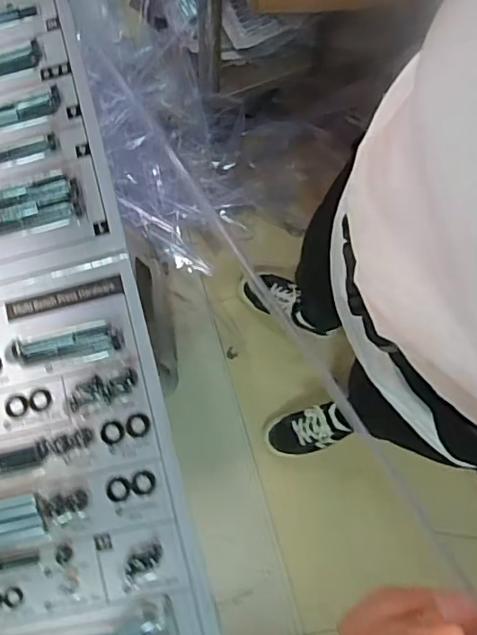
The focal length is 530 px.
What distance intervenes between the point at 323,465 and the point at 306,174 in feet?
2.356

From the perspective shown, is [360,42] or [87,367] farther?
[360,42]

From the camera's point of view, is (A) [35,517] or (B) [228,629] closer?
(A) [35,517]

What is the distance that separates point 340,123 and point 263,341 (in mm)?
605

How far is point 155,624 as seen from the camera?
403mm

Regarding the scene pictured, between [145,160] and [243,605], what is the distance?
1126 millimetres

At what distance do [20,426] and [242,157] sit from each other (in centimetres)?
111.4

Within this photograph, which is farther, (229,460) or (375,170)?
(229,460)

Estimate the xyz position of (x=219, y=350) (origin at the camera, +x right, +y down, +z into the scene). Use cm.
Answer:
(-6.1, 8.2, 140.2)

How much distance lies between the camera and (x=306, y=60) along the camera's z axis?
52.77 inches

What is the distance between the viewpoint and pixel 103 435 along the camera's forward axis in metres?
0.419

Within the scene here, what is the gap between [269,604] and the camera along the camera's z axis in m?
1.346

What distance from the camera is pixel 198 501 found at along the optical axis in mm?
1347

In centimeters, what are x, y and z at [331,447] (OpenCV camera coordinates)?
(20.9, 31.0, 136.1)

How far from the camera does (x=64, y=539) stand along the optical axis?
406mm

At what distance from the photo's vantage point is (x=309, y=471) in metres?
1.395

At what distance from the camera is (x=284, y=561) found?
4.453 feet

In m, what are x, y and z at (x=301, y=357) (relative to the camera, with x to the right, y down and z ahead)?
(0.149, 0.101, 1.450)

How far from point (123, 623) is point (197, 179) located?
110.1 centimetres

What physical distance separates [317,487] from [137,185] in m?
0.871

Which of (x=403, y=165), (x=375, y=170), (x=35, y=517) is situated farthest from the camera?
(x=35, y=517)

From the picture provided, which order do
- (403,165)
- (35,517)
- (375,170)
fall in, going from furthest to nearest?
1. (35,517)
2. (375,170)
3. (403,165)

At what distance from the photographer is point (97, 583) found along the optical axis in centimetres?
40.8
